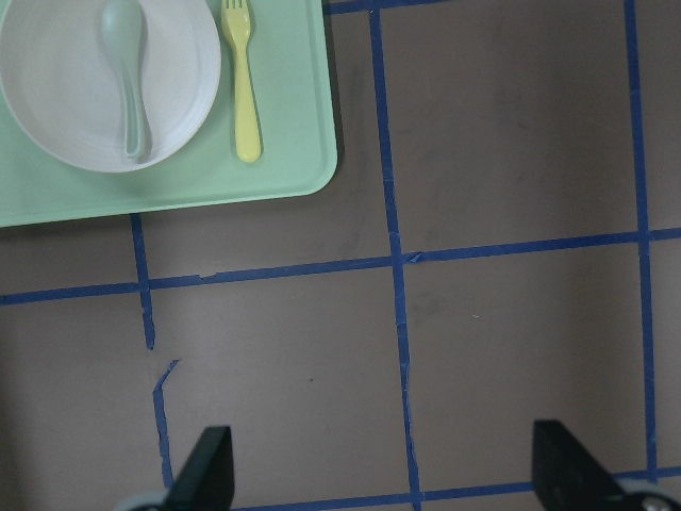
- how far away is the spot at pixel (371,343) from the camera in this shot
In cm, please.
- It's about 48.4cm away.
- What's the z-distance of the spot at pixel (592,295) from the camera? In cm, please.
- The spot at pixel (592,295) sits about 48.1cm away.
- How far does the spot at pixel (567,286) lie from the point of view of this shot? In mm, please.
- Around 480mm.
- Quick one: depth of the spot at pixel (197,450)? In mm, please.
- Somewhere near 129mm.
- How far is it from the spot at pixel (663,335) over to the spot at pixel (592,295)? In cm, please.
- Just about 8.4cm.
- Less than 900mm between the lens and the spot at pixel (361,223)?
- yes
